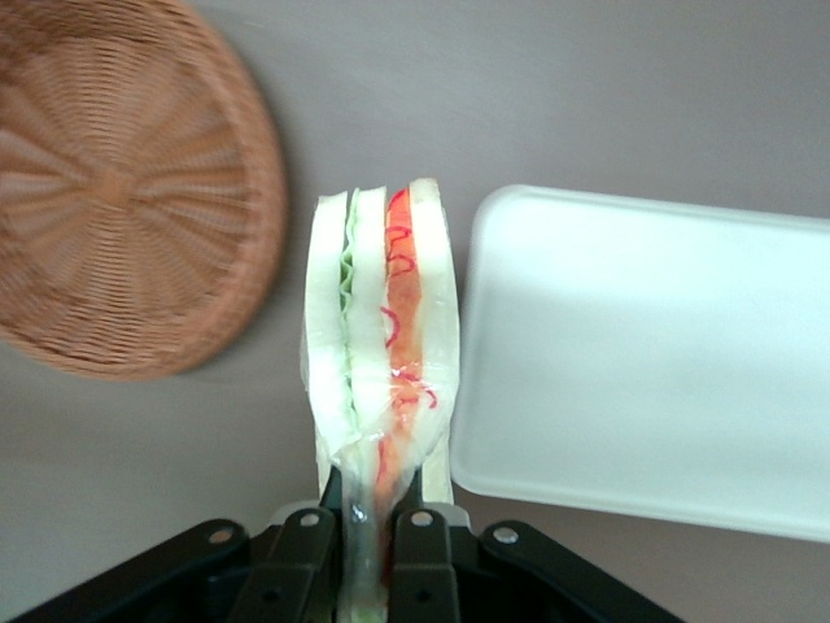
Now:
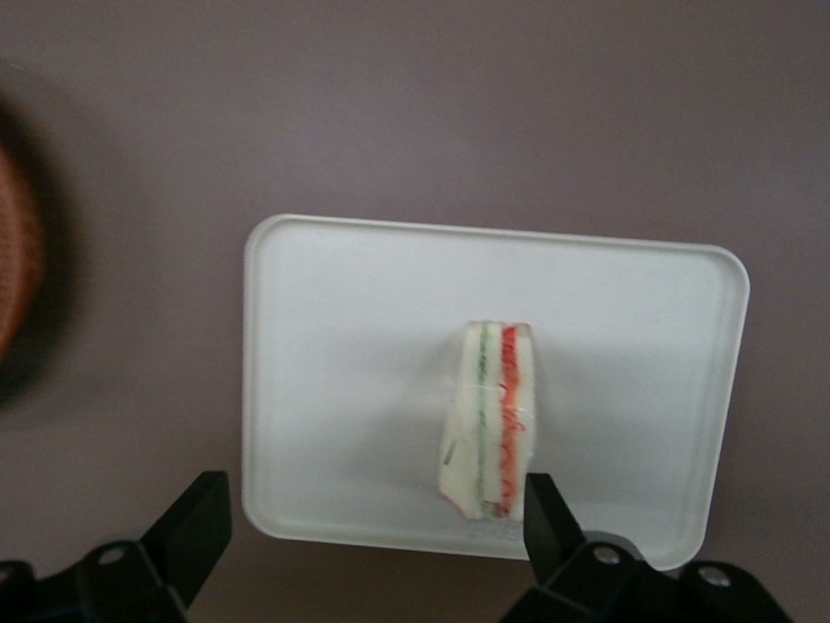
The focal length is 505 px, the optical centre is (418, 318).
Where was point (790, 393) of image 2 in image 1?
out of view
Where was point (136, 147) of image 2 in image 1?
[375, 111]
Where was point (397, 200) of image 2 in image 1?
[636, 178]
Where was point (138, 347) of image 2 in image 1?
hidden
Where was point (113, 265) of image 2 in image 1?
hidden
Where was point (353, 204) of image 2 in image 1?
[590, 180]
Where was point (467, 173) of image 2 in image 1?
[712, 154]
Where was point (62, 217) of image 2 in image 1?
[294, 179]
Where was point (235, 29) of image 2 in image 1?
out of view
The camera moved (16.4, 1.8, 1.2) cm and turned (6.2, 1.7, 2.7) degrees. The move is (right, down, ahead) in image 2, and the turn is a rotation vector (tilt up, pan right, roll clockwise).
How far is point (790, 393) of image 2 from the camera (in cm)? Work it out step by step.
Same point in image 1: out of view, so can't triangulate
Depth ≈ 39.0 cm
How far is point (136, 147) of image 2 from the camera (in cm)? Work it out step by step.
Same point in image 1: (375, 111)
Lens distortion: small
Corrected for the turn = (375, 111) rotated by (-6.2, -1.7, -2.7) degrees = (354, 174)
Shift in x = 354 - 136 = 218 px
Pixels from centre = 354 - 418 = -64 px
Depth = (focal length × move right - pixels from centre × move ahead) / shift = (505 × 16.4 - (-64) × 1.2) / 218 = (8282 - (-76.8)) / 218 = 8358.8 / 218 = 38.3 cm
